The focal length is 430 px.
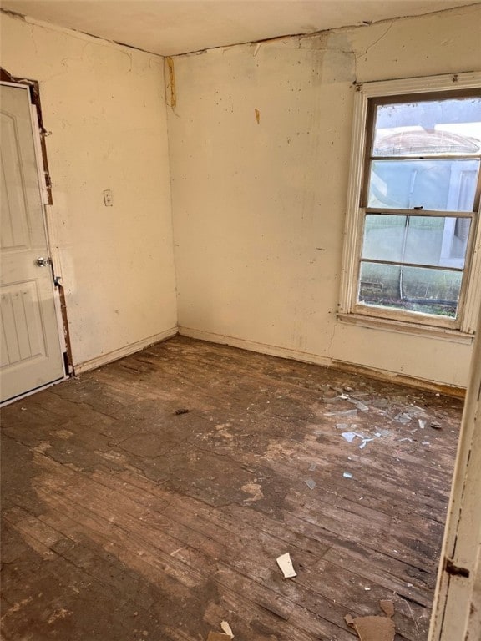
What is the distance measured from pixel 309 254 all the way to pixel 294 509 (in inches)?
85.3

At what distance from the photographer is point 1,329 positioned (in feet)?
10.00

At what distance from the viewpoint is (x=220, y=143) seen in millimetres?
3879

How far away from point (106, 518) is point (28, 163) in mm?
2445

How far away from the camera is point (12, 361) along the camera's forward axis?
3166 mm

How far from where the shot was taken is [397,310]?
3.43 metres

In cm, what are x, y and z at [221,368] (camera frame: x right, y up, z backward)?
(-17, -43, -385)

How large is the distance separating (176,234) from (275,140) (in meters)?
1.39

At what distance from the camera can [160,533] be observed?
2016 millimetres

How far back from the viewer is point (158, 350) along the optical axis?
4277mm

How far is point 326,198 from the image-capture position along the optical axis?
137 inches

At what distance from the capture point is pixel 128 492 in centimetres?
229

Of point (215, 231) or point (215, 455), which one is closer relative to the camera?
point (215, 455)

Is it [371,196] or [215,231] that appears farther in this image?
[215,231]

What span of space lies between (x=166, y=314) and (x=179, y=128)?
1.83 metres

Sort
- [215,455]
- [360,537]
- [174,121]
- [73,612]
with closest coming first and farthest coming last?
[73,612] → [360,537] → [215,455] → [174,121]

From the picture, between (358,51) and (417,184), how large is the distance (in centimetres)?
104

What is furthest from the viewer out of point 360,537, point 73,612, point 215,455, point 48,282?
point 48,282

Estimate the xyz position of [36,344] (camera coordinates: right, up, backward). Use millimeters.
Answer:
(-1568, -183, -3297)

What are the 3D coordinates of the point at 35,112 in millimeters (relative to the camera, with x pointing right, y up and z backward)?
(-1450, 1474, -3037)

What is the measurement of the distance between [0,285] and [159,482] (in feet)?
5.88

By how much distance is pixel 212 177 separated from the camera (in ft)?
13.1

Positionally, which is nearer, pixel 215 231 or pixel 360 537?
pixel 360 537
